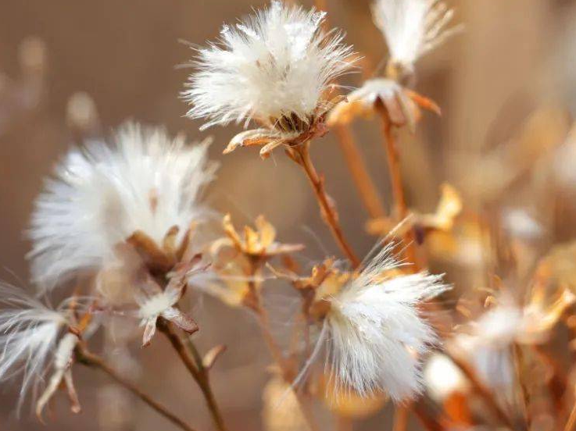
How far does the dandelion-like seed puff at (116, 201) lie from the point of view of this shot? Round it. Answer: 10cm
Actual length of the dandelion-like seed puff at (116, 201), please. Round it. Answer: 2cm
